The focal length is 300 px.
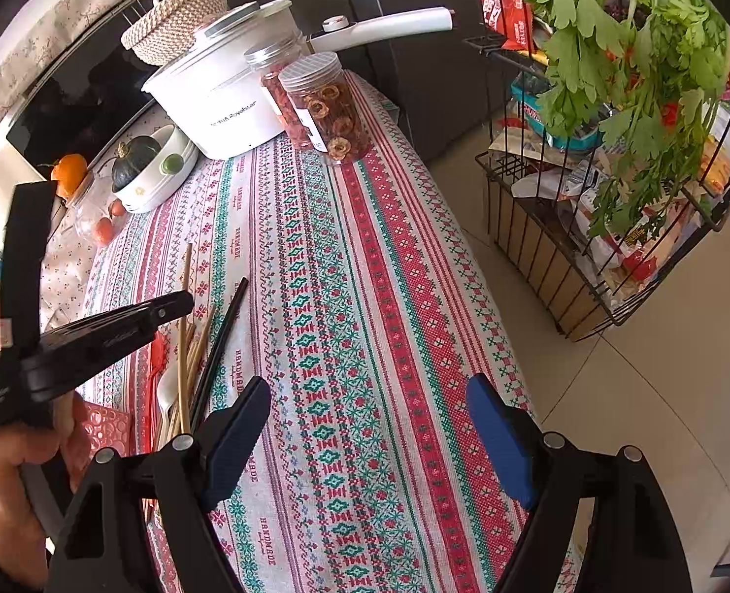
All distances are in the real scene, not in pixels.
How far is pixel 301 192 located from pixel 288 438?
23.7cm

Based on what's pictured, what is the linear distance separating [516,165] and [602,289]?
186 millimetres

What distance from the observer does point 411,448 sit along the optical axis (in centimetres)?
17.1

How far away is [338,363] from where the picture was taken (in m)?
0.212

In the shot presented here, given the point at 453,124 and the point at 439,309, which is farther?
the point at 453,124

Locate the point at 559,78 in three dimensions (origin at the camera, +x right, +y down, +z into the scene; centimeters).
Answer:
(8.2, -9.3, 8.3)

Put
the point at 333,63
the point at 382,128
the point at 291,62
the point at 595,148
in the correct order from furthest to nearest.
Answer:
the point at 382,128, the point at 291,62, the point at 333,63, the point at 595,148

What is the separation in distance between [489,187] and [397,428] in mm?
375

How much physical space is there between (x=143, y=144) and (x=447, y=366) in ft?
1.669

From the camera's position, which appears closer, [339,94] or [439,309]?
[439,309]

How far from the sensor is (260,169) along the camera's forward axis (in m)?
0.343

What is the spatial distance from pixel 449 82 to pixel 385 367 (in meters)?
0.605

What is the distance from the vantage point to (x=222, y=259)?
29.6 cm

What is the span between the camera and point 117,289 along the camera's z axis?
0.342 metres

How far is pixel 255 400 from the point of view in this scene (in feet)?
0.328

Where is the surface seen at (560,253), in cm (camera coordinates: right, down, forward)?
(23.6, -5.3, 31.0)

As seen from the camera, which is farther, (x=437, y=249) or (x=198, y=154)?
(x=198, y=154)

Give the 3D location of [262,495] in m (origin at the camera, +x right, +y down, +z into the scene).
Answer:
(-0.077, 0.147, 0.181)

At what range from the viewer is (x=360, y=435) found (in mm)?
185

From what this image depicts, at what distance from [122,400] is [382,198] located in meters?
0.370

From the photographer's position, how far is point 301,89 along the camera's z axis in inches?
8.59

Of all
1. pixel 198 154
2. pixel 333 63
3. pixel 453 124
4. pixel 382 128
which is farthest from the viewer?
pixel 453 124

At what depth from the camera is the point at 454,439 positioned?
16.4 cm
